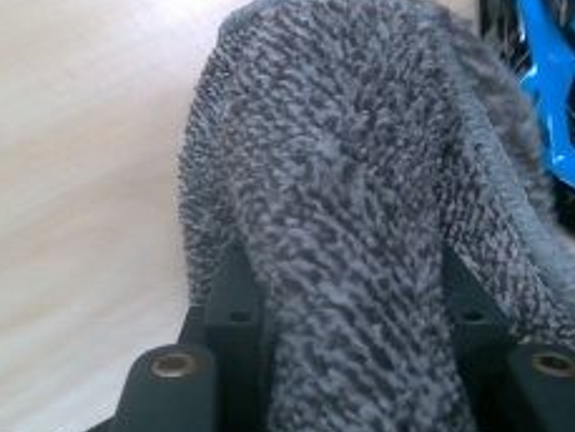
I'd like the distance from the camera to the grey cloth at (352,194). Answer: 8 cm.
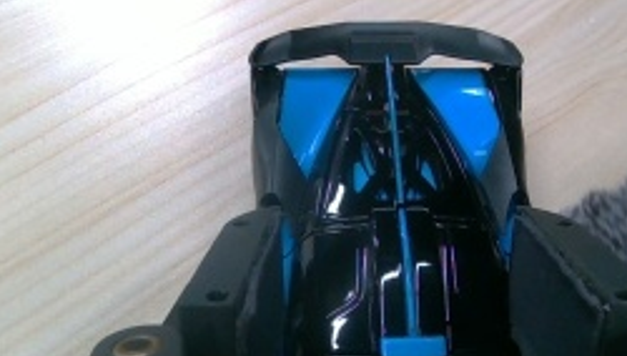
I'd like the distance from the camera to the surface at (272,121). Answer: 12 cm.
